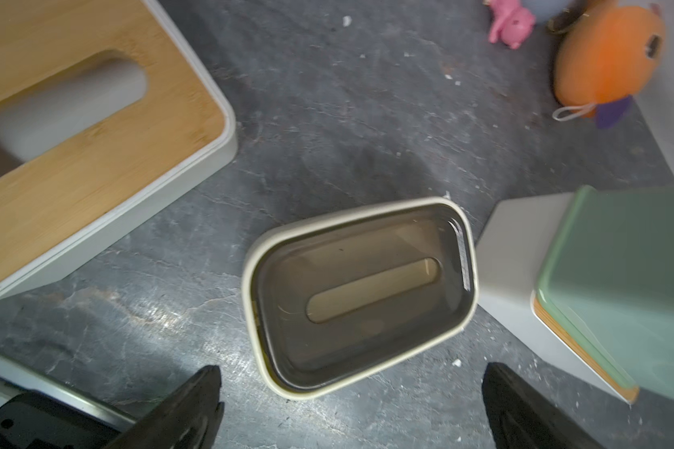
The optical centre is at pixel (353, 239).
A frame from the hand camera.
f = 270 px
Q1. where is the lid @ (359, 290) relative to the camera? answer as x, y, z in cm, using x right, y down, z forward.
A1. (0.4, 4.3, 21.5)

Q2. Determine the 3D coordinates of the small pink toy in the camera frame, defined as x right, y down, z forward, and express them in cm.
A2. (18.9, -23.9, 32.2)

